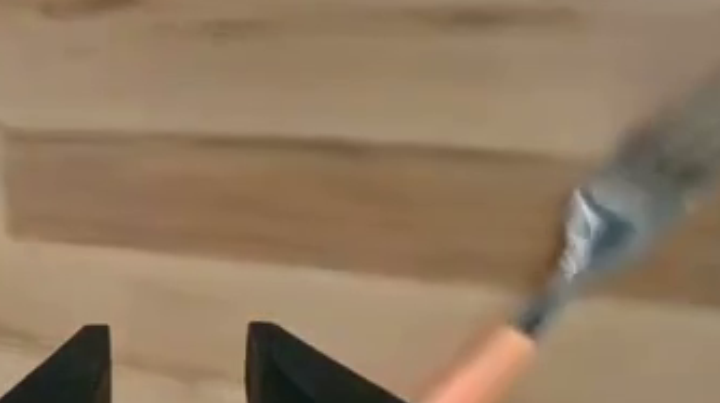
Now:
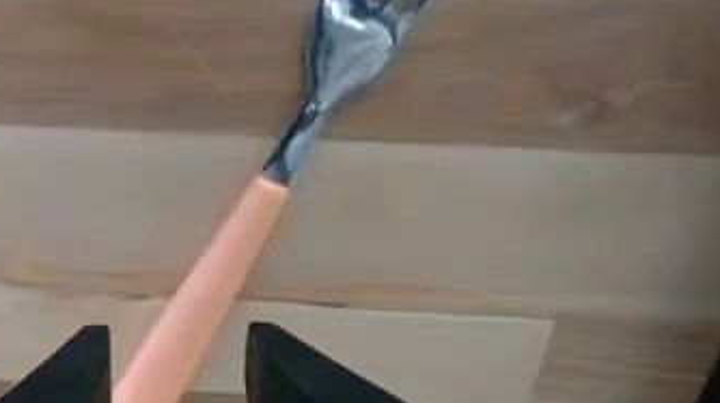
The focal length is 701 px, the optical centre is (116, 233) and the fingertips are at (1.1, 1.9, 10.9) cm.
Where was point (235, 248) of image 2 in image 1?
[478, 383]
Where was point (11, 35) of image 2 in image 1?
[288, 195]
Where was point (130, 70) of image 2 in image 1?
[392, 229]
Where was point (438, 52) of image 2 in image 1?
[700, 234]
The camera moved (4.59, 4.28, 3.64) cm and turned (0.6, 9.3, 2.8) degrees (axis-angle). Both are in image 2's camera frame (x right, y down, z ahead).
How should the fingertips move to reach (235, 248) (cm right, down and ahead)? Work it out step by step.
Match in image 1: (478, 383)
Lens distortion: small
Corrected for the turn = (478, 383) rotated by (-0.6, -9.3, -2.8) degrees = (351, 366)
Shift in y = 366 - 248 = 118 px
Pixels from centre = 366 - 233 = 133 px
Depth = (focal length * move down - pixels from centre * move ahead) / shift = (701 * 4.28 - 133 * 3.64) / 118 = (3000.28 - 484.12) / 118 = 2516.16 / 118 = 21.3 cm
Right of the camera = (x - centre x) * depth / focal length = (235 - 116) * 21.3 / 701 = 3.6 cm
Down from the camera = (y - centre y) * depth / focal length = (248 - 233) * 21.3 / 701 = 0.5 cm
From the fingertips = (right, down, depth) - fingertips = (3.6, 0.5, 21.3) - (1.1, 1.9, 10.9) = (2.5, -1.4, 10.4) cm
Would the fingertips close on that exact spot? no
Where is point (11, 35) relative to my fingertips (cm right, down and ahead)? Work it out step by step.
Match in image 1: (288, 195)
Lens distortion: small
Corrected for the turn = (288, 195) rotated by (-0.6, -9.3, -2.8) degrees = (169, 198)
Shift in y = 198 - 35 = 163 px
Pixels from centre = 198 - 233 = -35 px
Depth = (focal length * move down - pixels from centre * move ahead) / shift = (701 * 4.28 - (-35) * 3.64) / 163 = (3000.28 - (-127.4)) / 163 = 3127.68 / 163 = 19.2 cm
Right of the camera = (x - centre x) * depth / focal length = (11 - 116) * 19.2 / 701 = -2.9 cm
Down from the camera = (y - centre y) * depth / focal length = (35 - 233) * 19.2 / 701 = -5.4 cm
From the fingertips = (right, down, depth) - fingertips = (-2.9, -5.4, 19.2) - (1.1, 1.9, 10.9) = (-4.0, -7.3, 8.3) cm
Would the fingertips close on that exact spot? no
